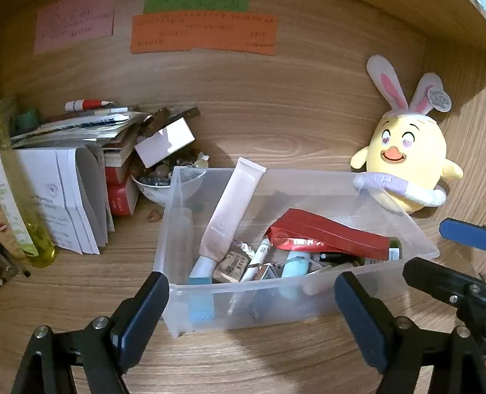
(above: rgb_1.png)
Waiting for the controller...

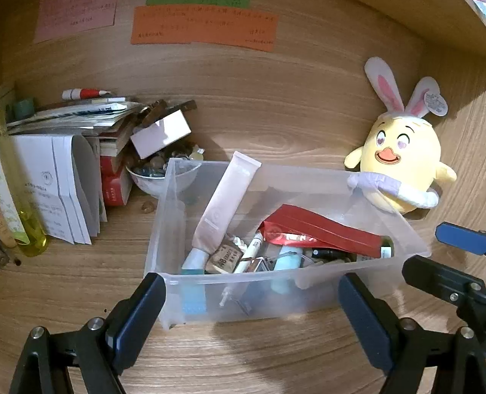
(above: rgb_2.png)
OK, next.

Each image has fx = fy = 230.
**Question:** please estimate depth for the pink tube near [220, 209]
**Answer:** 9.2 inches

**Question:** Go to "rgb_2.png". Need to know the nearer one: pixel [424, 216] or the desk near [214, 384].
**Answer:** the desk near [214, 384]

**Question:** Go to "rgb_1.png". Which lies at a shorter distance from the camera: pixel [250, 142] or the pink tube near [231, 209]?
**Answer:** the pink tube near [231, 209]

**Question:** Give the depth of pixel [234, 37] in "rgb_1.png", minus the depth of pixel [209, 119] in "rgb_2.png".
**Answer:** -2.7 inches

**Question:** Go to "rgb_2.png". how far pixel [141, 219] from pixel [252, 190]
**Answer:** 5.8 inches

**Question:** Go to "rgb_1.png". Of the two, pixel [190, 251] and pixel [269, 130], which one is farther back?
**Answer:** pixel [269, 130]

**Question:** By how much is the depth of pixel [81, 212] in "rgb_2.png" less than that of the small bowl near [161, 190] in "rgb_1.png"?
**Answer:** 2.9 inches

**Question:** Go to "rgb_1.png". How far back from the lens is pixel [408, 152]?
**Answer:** 11.4 inches

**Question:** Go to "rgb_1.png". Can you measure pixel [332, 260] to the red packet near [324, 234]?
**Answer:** 1.1 inches

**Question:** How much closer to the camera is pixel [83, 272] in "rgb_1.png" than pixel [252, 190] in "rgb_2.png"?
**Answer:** 3.2 inches

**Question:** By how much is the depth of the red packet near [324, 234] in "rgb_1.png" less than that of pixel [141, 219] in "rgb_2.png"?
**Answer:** 2.0 inches

